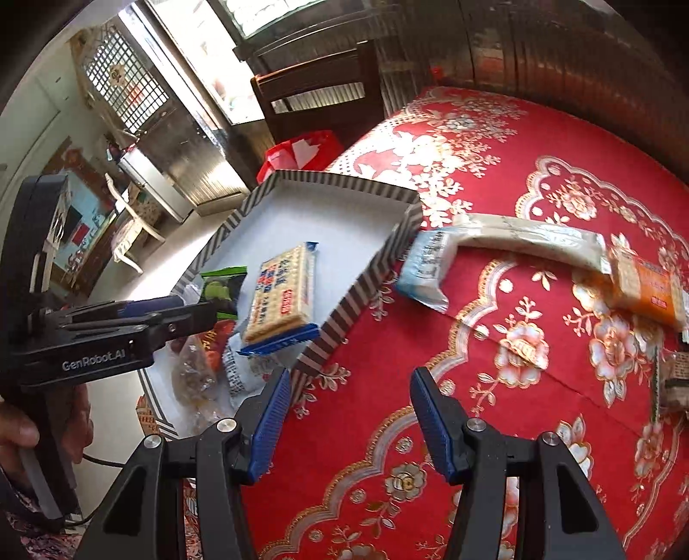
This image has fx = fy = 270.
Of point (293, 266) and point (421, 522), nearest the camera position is point (421, 522).
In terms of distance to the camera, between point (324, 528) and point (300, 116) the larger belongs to point (300, 116).
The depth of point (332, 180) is 11.2 inches.
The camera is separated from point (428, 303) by 7.4 inches.
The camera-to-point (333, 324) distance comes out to 7.8 inches.
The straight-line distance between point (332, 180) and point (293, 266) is 4.9 inches.
